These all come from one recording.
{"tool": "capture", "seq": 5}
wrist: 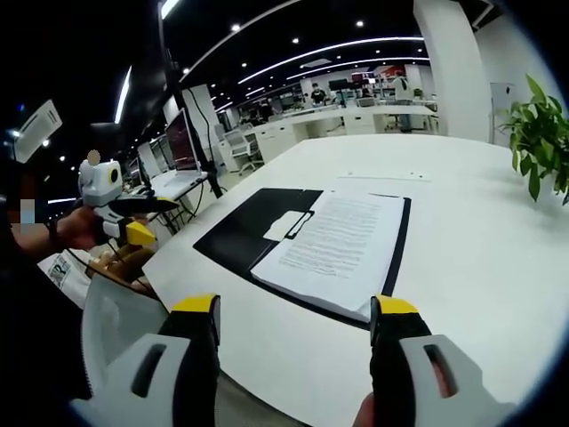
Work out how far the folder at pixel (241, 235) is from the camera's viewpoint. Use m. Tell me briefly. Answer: Somewhere near 0.453 m.
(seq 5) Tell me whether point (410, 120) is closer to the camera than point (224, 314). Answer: no
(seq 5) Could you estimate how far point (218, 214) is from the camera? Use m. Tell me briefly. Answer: Depth: 0.602 m.
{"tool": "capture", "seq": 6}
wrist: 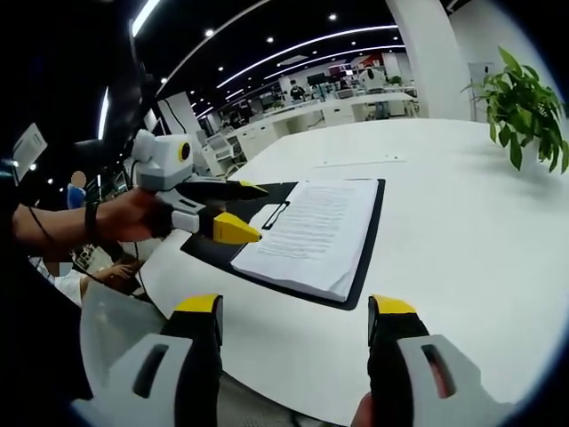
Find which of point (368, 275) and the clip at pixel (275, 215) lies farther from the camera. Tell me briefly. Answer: The clip at pixel (275, 215), I'd say.
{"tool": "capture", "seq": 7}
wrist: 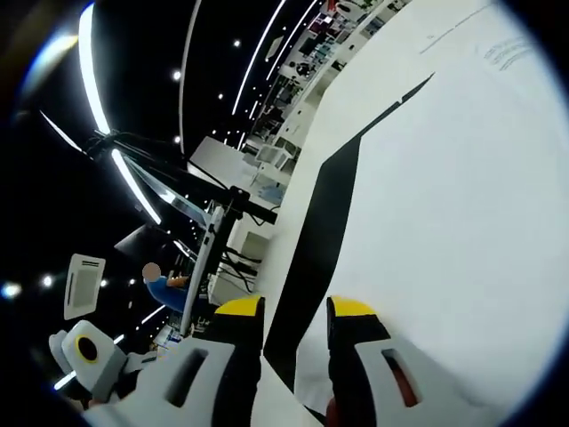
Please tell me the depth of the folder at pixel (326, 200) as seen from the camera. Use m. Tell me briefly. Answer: 0.246 m, roughly.
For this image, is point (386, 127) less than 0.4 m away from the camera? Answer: yes
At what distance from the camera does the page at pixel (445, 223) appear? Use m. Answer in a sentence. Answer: I'd say 0.078 m.
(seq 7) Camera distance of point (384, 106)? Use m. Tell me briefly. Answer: Roughly 0.194 m.
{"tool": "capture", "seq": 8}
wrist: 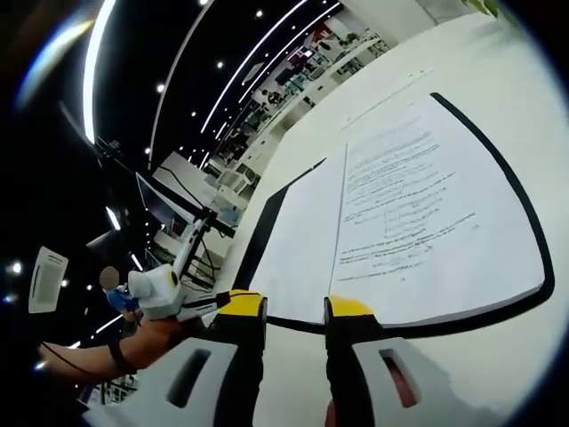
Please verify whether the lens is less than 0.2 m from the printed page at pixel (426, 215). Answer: yes
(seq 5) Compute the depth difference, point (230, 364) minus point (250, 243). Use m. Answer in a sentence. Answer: That's about -0.223 m.
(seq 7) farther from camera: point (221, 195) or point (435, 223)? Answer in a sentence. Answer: Point (221, 195) is more distant.
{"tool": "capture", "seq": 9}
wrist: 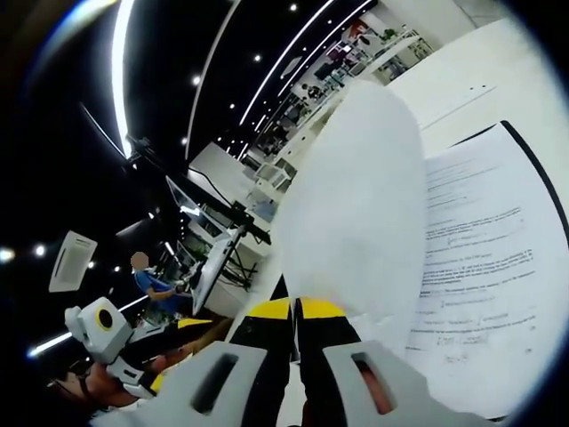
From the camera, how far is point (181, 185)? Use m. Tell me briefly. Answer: About 0.444 m from the camera.
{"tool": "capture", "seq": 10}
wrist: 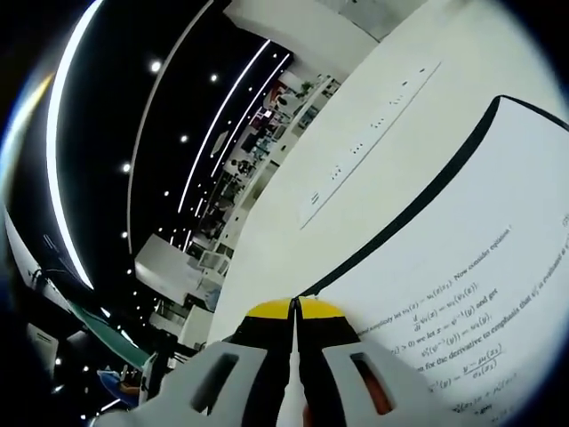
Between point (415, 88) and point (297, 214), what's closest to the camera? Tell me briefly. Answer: Should be point (415, 88).
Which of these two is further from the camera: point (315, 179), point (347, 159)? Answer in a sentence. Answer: I think point (315, 179).
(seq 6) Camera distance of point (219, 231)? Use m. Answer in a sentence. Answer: The depth is 0.180 m.
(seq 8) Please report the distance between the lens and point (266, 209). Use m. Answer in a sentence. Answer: It's 0.494 m away.
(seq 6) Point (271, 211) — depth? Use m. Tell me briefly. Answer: Roughly 0.454 m from the viewpoint.
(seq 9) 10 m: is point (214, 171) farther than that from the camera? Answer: no
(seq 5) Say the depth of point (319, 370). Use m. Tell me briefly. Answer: About 0.167 m from the camera.
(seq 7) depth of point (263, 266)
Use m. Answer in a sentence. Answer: It's 0.387 m away.
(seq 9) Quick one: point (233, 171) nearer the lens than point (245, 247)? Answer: no
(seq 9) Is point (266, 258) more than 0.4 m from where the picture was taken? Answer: yes
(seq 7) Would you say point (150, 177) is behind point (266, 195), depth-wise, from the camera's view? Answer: no
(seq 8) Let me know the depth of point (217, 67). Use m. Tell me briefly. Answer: 3.082 m.
